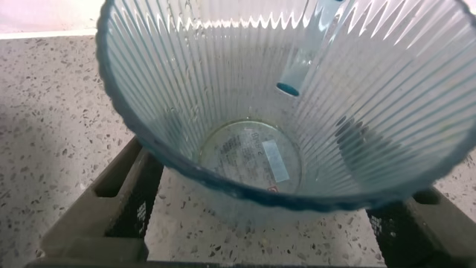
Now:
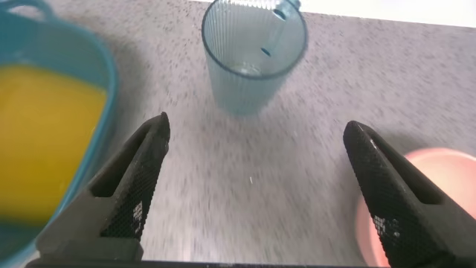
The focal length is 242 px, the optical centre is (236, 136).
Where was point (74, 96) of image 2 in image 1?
out of view
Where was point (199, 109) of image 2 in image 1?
[171, 224]
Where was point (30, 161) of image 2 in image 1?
out of view
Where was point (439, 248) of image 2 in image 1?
on the gripper
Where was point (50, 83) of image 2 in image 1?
out of view
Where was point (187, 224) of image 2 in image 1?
out of view
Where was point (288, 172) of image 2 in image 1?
out of view
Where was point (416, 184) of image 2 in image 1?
on the gripper
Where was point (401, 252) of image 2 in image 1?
on the gripper
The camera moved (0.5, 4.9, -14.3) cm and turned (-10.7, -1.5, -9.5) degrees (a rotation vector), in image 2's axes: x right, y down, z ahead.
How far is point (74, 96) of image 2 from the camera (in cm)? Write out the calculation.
Same point in image 1: out of view, so can't triangulate
Estimated depth ~ 26.8 cm
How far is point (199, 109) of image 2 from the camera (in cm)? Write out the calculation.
Same point in image 1: (171, 224)
Lens distortion: small
With the camera's turn undone = (171, 224) rotated by (10.7, 1.5, 9.5) degrees = (171, 165)
Parallax in y = 165 - 109 = 56 px
Pixels from centre = 165 - 136 = 29 px
Depth = (focal length * move down - pixels from centre * move ahead) / parallax = (242 * 4.9 - 29 * (-14.3)) / 56 = (1185.8 - (-414.7)) / 56 = 1600.5 / 56 = 28.6 cm
